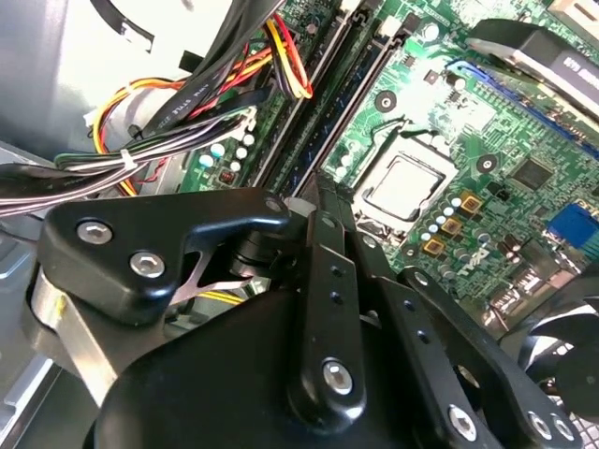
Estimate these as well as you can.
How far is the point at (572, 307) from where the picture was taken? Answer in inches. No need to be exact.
8 inches
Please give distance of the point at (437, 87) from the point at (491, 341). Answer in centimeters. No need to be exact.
14 centimeters
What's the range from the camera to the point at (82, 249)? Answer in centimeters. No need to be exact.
7 centimeters
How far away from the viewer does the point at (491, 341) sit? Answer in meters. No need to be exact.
0.10 meters
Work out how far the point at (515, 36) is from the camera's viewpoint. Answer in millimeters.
128 millimeters
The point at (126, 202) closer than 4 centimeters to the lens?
No
